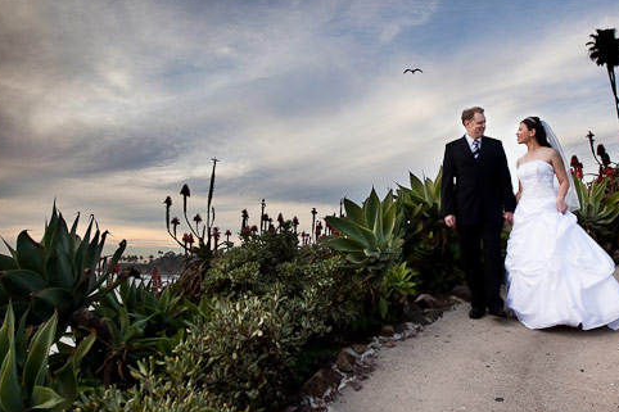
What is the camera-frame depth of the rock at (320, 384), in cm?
395.5
